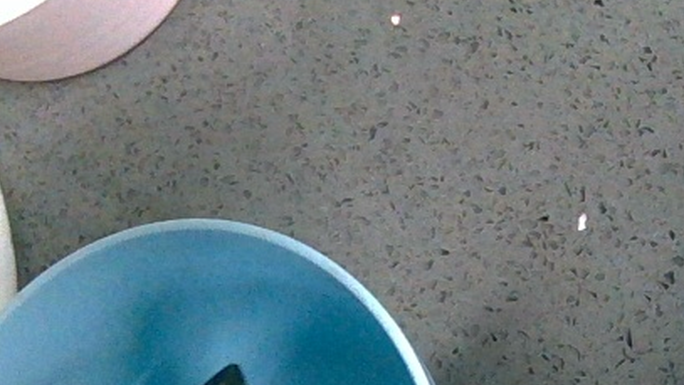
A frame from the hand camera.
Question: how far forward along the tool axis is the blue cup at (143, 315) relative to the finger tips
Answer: 1.9 cm in the pointing direction.

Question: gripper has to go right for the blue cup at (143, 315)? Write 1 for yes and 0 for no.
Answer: 0

